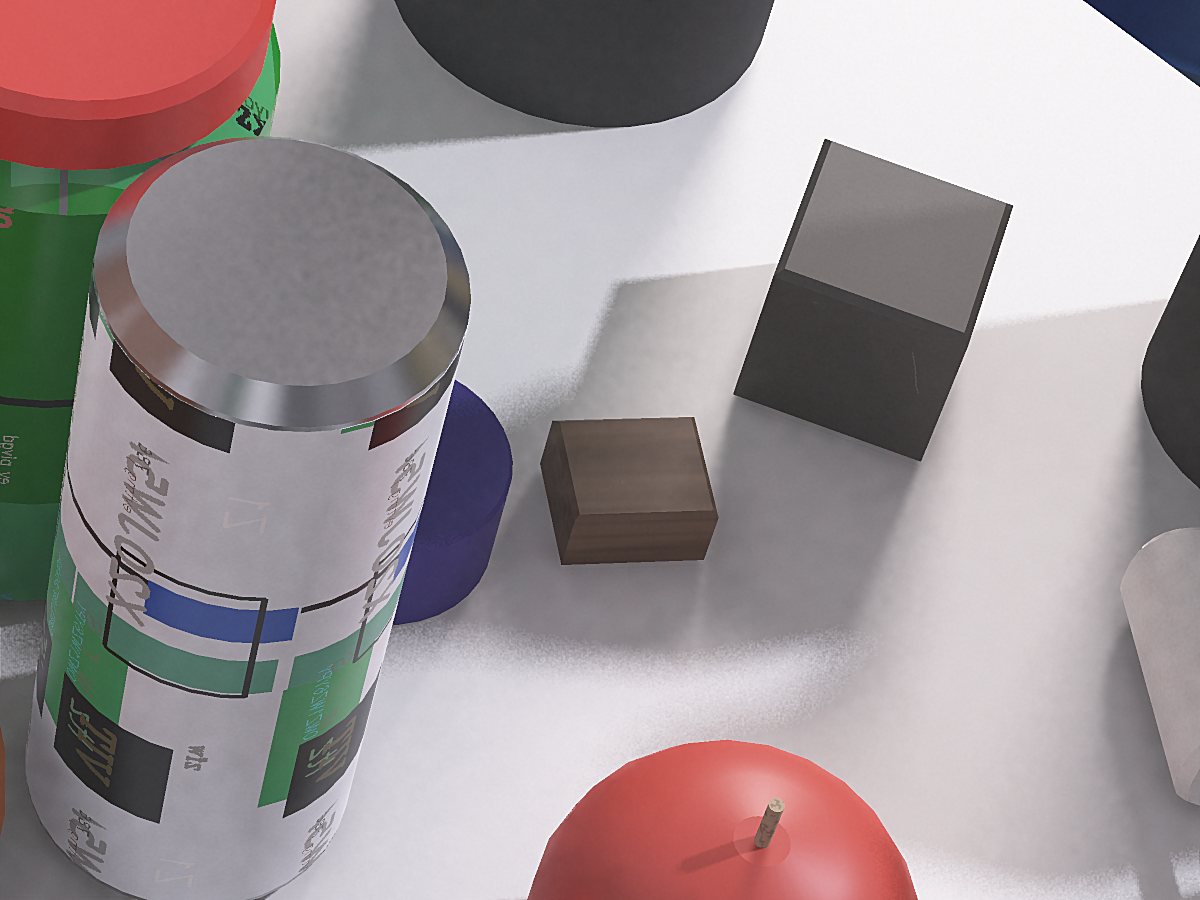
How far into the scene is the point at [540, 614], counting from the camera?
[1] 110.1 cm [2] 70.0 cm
2
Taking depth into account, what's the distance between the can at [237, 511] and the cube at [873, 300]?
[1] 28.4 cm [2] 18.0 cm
2
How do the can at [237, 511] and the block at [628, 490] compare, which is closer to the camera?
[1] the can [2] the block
1
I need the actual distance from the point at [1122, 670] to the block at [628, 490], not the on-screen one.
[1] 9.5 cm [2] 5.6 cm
1
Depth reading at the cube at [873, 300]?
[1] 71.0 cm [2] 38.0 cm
1
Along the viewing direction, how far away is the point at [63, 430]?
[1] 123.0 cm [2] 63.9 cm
2
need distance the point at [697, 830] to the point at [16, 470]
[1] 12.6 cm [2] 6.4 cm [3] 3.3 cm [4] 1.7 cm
1
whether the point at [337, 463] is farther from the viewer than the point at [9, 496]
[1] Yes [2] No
2
